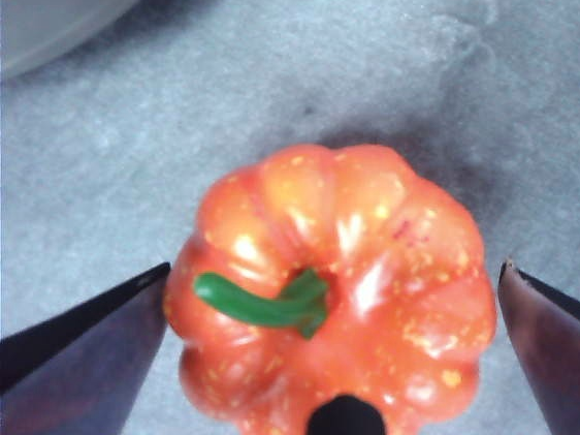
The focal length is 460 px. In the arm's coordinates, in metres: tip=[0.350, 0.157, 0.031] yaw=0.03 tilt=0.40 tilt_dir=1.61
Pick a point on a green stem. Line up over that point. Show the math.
Green stem: at (262, 303)
Spot straight below the gripper: (338, 275)
Gap right in the image ≈ -0.015 m
Gap up in the image ≈ 0.002 m
Image right, in the arm's axes = (cos(yaw), sin(yaw)) = (cos(0.03), sin(0.03)) = (1.000, 0.030)
Image up, in the arm's axes = (-sin(yaw), cos(yaw)) = (-0.030, 1.000)
Move = gap right · image right + gap up · image up = -0.015 · (1.000, 0.030) + 0.002 · (-0.030, 1.000) = (-0.015, 0.002) m
New position = tip + move = (0.350, 0.157) + (-0.015, 0.002) = (0.335, 0.159) m
Length of the move = √((-0.015)² + 0.002²) = 0.015 m
Already lined up (within 0.02 m)? 0.015 < 0.02, so yes
